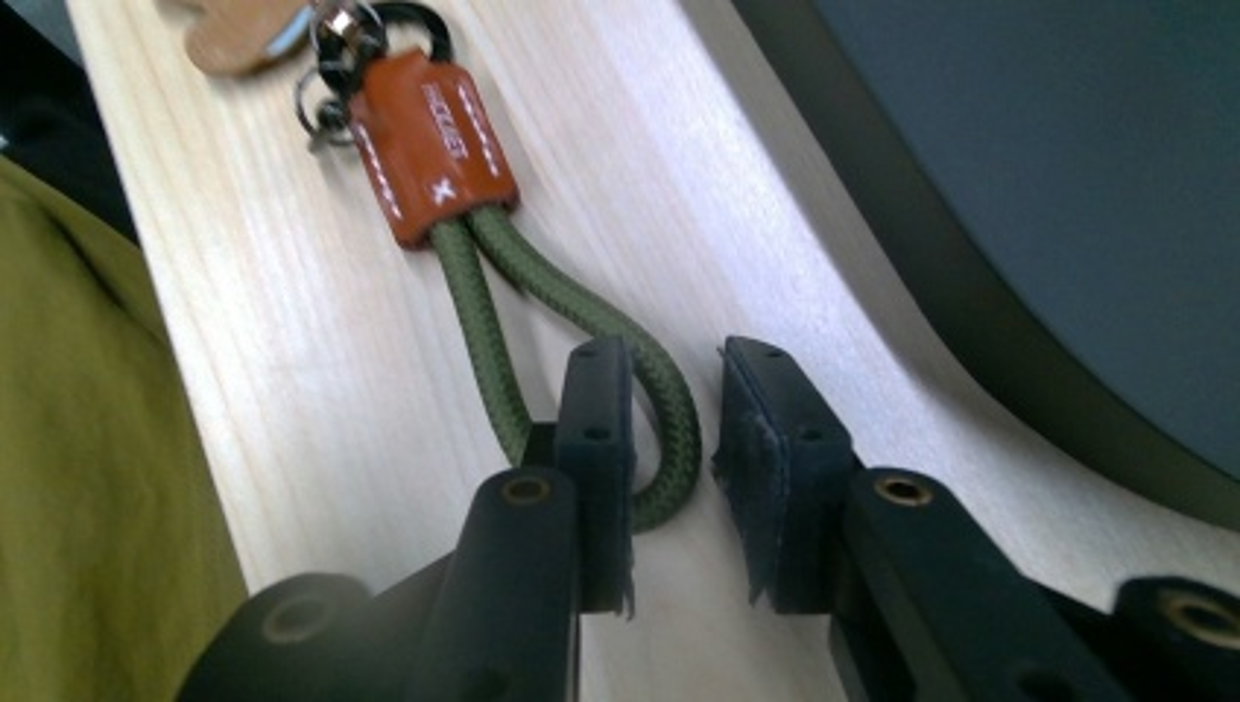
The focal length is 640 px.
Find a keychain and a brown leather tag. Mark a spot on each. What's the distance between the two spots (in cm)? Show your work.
Keychain: at (402, 112), depth: about 12.2 cm
Brown leather tag: at (428, 144), depth: about 12.0 cm
Gap in the image plane: about 0.9 cm
Depth gap = 12.2 - 12.0 = 0.2 cm
Distance = sqrt(gap in the image plane^2 + depth gap^2) = sqrt(0.9^2 + 0.2^2) = 0.9 cm
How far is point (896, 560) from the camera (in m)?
0.06
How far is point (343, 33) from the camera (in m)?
0.13
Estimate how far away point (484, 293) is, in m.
0.12
